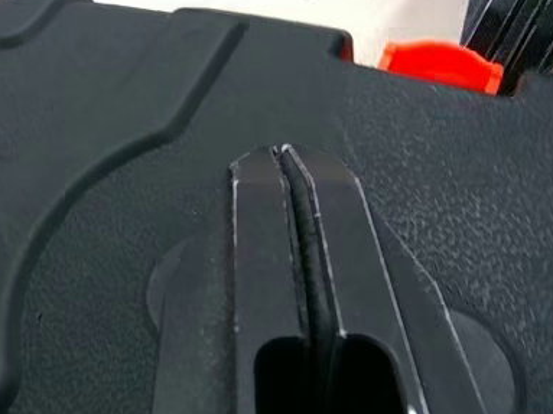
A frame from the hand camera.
How far away does the spot at pixel (272, 227) sit from the point where this was shot, in cm?
Answer:
That's 6.8 cm.
How far does the camera sit from the spot at pixel (433, 23), in cm?
Answer:
21.3 cm, roughly.
In terms of distance from the camera, by what margin does the lid at (77, 205) exceed the spot at pixel (290, 179), in cm?
Answer:
Something like 2.8 cm.
What's farther from the viewpoint: the latch at (441, 68) or the spot at pixel (132, 188)?
Answer:
I think the latch at (441, 68).
What distance is the spot at pixel (160, 241) from the camera at, in cm?
Answer:
10.2 cm or so.
If I drew a straight line from the latch at (441, 68) to the lid at (77, 205), how long would it be, in cm?
Answer:
Roughly 8.8 cm.
How far apart are the spot at pixel (140, 227) and the spot at pixel (540, 243) in real space, point to point, in cm?
Answer:
7.1 cm
Depth to the spot at pixel (140, 227), please. Measure in cm.
Answer:
Approximately 10.5 cm.
